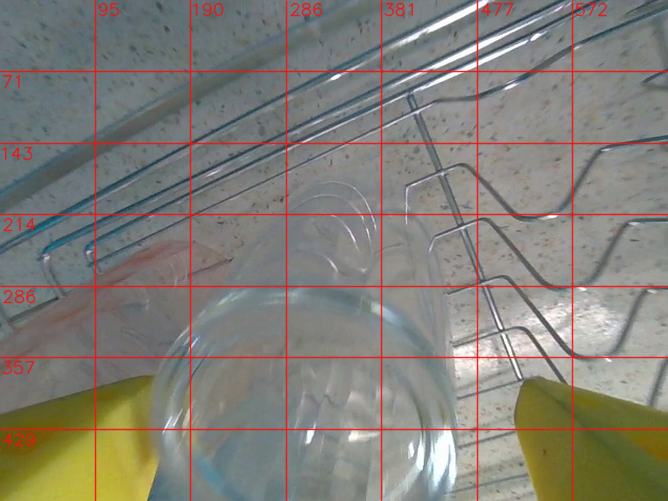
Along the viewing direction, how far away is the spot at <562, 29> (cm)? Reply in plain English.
That's 20.3 cm.

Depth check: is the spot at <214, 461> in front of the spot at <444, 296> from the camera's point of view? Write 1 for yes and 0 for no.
1

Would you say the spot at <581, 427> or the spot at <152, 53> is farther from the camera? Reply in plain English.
That's the spot at <152, 53>.

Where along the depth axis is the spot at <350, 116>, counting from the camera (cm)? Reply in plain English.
I'd say 22.2 cm.

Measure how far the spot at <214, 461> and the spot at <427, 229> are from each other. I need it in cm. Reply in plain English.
I'd say 17.5 cm.

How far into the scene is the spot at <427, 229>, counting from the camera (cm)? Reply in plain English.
Roughly 23.2 cm from the viewpoint.

